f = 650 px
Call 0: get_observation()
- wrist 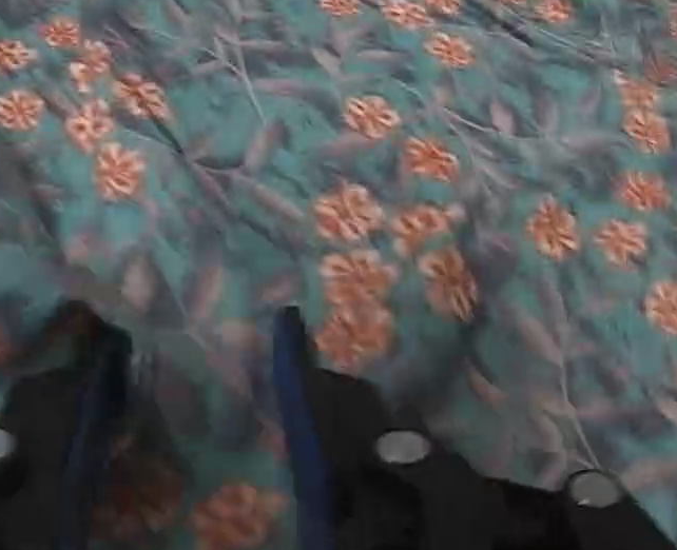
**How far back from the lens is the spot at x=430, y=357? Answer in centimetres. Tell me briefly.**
Approximately 15 centimeters.

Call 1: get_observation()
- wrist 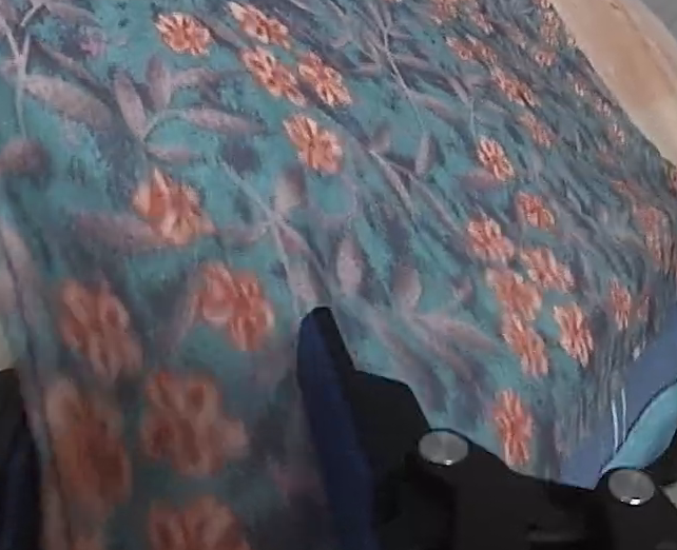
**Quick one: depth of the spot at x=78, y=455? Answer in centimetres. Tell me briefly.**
Roughly 9 centimeters.

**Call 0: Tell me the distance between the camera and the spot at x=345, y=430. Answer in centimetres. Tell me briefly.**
Roughly 9 centimeters.

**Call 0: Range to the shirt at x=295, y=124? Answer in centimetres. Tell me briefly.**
Roughly 20 centimeters.

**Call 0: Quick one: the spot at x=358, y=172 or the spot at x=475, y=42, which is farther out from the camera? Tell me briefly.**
The farther one is the spot at x=475, y=42.

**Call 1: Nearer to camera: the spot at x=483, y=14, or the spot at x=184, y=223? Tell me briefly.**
The spot at x=184, y=223 is closest.

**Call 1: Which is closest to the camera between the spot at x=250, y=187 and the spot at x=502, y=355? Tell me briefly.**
The spot at x=250, y=187 is closer to the camera.

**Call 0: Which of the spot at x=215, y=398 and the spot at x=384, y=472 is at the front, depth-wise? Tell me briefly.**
It looks like the spot at x=384, y=472 is nearer.

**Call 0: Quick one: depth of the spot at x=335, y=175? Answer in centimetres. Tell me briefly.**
The camera is 19 centimeters from the spot at x=335, y=175.

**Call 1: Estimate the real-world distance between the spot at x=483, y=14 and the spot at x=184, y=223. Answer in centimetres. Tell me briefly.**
Straight line: 27 centimeters.

